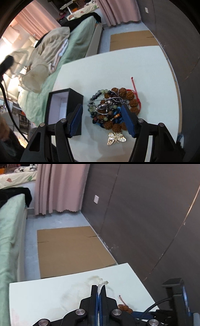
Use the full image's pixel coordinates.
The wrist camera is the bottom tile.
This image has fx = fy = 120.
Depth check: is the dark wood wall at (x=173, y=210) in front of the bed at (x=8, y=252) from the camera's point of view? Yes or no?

no

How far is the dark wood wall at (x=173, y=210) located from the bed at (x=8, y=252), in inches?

34.0in

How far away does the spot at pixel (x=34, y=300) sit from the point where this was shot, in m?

0.263m

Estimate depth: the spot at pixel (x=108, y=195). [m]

1.139m

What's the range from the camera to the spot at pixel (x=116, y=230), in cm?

109.2cm

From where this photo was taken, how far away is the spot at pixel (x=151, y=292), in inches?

29.7in

